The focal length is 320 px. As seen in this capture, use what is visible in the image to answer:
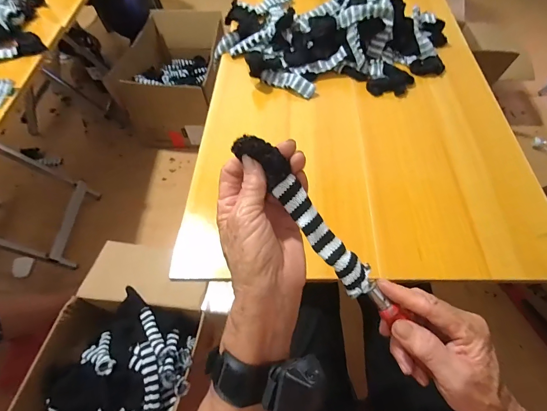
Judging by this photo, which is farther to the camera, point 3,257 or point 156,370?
point 3,257

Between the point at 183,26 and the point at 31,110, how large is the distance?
0.693 m

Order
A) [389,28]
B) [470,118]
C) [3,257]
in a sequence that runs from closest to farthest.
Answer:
[470,118] → [389,28] → [3,257]

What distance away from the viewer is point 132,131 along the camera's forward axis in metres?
1.395

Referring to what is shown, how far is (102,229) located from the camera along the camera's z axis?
1.139m

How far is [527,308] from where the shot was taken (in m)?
0.822

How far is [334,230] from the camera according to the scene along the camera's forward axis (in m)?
0.488

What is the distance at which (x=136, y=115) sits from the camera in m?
1.194

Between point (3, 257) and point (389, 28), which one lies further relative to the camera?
point (3, 257)

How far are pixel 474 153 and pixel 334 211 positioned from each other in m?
0.288

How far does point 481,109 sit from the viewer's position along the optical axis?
23.89 inches

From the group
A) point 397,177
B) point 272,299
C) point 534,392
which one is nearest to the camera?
point 272,299

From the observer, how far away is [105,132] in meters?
1.418

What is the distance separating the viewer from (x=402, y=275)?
0.432 meters

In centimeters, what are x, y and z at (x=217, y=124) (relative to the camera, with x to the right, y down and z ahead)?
(-10.4, -15.7, 62.8)

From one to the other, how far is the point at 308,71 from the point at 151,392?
2.326 feet

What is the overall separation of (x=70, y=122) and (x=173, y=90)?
2.011ft

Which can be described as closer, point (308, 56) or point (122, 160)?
point (308, 56)

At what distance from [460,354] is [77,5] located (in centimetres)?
123.3

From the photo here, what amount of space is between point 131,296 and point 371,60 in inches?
28.63

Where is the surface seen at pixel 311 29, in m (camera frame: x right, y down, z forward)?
(0.089, -0.389, 0.698)

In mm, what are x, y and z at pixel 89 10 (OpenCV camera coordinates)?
(-960, -1032, 1799)

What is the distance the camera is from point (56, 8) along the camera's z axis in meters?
0.967
